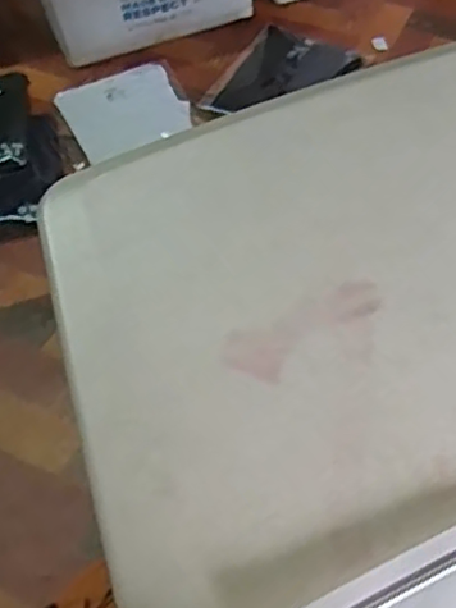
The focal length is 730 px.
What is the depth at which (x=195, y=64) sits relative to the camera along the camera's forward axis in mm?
1411

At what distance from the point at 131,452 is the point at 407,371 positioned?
14.3 cm

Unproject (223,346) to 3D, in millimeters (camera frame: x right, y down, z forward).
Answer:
(-1, 20, 397)

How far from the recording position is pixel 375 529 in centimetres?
35.1

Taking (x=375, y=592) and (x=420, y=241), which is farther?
(x=420, y=241)

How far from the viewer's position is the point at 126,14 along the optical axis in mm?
1349

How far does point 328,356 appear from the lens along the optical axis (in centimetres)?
39.0

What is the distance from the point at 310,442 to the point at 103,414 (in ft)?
0.343

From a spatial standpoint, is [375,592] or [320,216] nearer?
[375,592]

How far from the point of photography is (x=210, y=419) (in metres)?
0.381

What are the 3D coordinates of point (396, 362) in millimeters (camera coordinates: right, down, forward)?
(88, 29, 387)

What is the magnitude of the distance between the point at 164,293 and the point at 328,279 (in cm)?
9.1

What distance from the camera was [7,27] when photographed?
5.420 ft

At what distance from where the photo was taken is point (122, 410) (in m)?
0.391

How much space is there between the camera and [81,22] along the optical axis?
1343 mm

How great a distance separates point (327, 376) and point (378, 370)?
27mm

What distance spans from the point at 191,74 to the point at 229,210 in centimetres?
105.3

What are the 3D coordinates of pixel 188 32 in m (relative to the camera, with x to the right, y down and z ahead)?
(-0.085, -0.564, 1.455)

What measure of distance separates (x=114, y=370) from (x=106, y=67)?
3.902 feet

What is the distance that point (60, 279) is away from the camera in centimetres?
43.1
